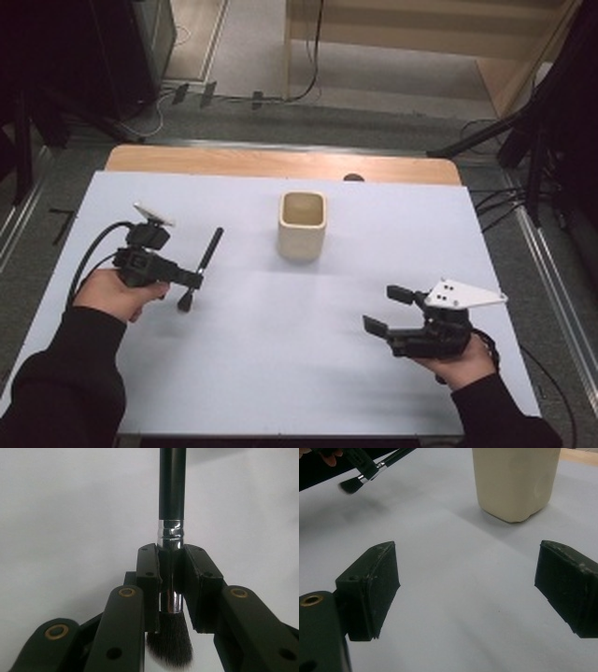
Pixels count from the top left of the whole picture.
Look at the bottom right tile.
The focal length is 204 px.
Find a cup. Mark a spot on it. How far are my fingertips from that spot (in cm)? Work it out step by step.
Where the fingertips would meet: pixel (469, 571), depth ≈ 11.2 cm
Cup: pixel (514, 480), depth ≈ 22.3 cm
Ahead = object depth - fingertip depth = 22.3 - 11.2 = 11.1 cm
Right of the fingertips ≈ 5.9 cm
Down from the fingertips ≈ -9.4 cm
Total distance = sqrt(ahead^2 + right^2 + down^2) = sqrt(11.1^2 + 5.9^2 + (-9.4)^2) = 15.7 cm
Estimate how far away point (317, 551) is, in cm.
30.8
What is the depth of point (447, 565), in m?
0.241
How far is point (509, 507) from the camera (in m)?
0.250
